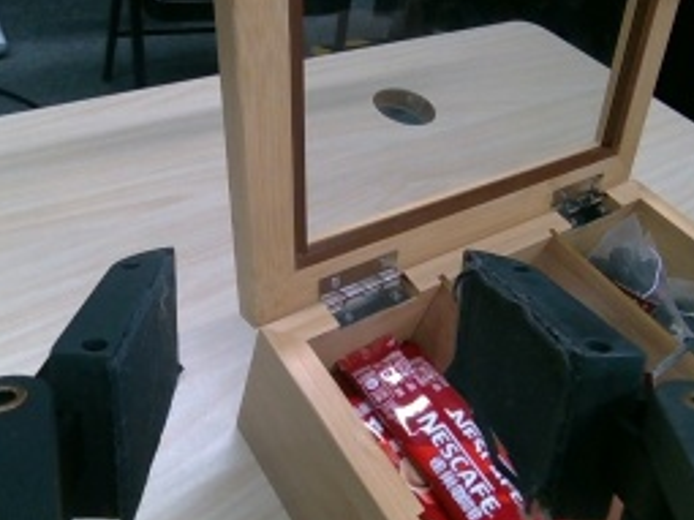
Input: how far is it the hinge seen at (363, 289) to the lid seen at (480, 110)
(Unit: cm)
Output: 9.0 centimeters
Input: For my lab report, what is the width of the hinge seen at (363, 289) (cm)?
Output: 1.9 centimeters
